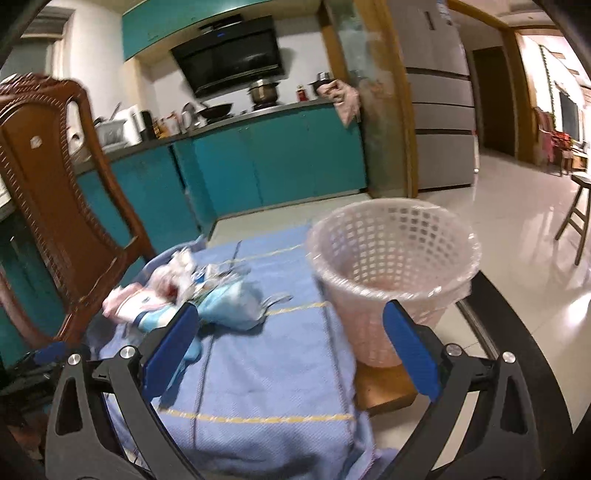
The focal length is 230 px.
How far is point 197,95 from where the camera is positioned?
1.718 meters

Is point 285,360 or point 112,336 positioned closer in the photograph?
point 285,360

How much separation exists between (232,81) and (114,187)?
6.008 ft

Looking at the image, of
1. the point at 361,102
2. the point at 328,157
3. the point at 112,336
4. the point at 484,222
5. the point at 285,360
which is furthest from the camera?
the point at 328,157

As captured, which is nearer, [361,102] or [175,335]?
[175,335]

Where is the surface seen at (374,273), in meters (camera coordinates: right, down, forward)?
(0.186, 0.077, 0.489)

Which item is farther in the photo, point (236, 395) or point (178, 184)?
point (178, 184)

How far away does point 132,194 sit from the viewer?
85.9 centimetres

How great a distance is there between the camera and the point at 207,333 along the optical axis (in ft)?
0.952

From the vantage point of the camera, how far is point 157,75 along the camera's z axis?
5.167ft

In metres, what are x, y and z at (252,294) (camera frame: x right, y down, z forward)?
(-0.050, 0.069, 0.279)

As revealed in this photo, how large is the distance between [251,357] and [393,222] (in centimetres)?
36.9

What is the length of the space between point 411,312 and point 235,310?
214mm

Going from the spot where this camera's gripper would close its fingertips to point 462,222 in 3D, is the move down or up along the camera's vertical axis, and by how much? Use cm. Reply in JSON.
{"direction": "up", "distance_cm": 6.5}

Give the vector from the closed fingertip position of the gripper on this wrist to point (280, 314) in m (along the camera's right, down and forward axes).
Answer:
(-0.018, 0.064, 0.169)

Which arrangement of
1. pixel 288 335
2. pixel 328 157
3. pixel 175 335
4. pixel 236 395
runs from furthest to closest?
pixel 328 157
pixel 288 335
pixel 236 395
pixel 175 335

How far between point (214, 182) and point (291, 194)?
2.057ft

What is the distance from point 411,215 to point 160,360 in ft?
1.515

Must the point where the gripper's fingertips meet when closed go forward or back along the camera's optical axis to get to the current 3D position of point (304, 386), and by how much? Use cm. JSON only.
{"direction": "forward", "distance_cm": 6.6}

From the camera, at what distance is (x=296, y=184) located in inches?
68.15

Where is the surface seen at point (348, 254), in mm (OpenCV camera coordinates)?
(113, 30, 447)

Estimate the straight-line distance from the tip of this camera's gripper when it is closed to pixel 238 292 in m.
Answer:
0.143

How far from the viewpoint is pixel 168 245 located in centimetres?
111.6

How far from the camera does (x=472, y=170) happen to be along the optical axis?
4.818ft

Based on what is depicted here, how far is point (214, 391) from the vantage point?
207 mm

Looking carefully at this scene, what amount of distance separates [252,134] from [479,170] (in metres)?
2.473

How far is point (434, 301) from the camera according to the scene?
21.3cm
